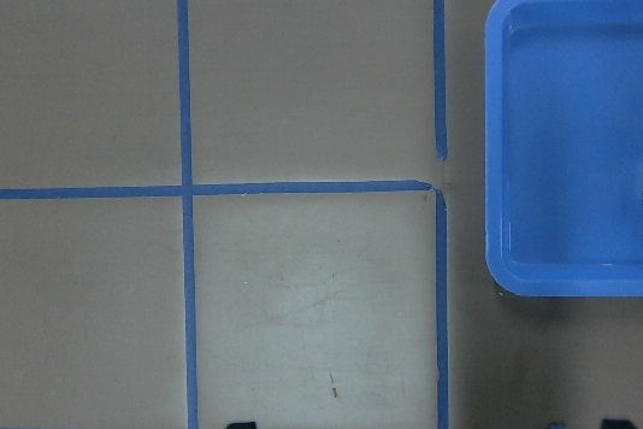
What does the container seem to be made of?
Smooth plastic
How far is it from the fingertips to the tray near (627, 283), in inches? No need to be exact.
15 in.
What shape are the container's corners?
Rounded
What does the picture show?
A grey surface divided by strips of blue tape, with part of a blue container at the right.
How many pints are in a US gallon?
There are 8 pints in a US gallon.
